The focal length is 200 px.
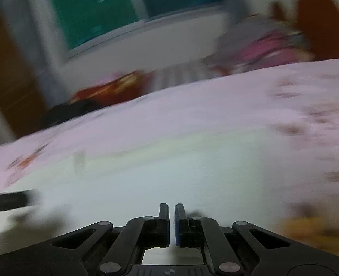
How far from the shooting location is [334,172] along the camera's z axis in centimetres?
16.7

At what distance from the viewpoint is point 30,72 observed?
5.529ft

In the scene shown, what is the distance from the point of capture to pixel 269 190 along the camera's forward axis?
178 mm

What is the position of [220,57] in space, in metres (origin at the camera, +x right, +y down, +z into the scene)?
(0.376, -0.607, 1.399)

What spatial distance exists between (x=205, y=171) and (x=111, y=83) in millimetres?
1326

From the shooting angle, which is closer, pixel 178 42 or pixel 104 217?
pixel 104 217

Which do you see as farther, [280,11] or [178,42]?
[178,42]

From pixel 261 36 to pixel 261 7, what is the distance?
2.153 feet

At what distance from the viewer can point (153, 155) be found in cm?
27.6

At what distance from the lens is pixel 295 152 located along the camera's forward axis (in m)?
0.207

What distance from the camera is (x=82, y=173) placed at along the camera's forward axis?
0.940 feet

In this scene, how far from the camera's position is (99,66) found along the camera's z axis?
5.756 feet

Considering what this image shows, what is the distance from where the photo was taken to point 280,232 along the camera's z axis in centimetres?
14.0

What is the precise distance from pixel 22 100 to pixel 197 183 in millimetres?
2385

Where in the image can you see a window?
(129, 6)

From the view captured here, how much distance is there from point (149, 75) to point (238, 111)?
4.784 ft

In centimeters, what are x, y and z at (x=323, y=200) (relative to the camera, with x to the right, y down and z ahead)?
(15.0, 5.6, 14.9)

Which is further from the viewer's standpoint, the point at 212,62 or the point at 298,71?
the point at 212,62
